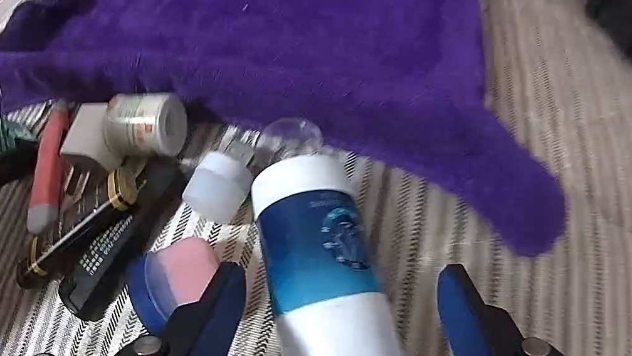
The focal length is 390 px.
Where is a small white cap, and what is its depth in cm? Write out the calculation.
Position in the image: (216, 190)
Edge pixels: (193, 171), (242, 203)
Size in pixels = sqrt((242 - 193)**2 + (203 - 171)**2) = 59 px
Actual size ~ 2.3 cm
Depth = focal length * actual size / size in pixels = 390 * 2.3 / 59 = 15.2 cm
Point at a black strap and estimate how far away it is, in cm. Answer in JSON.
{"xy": [621, 9], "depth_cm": 19.2}
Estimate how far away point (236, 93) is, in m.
0.153
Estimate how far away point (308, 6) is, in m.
0.221
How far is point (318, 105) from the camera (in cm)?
14.5
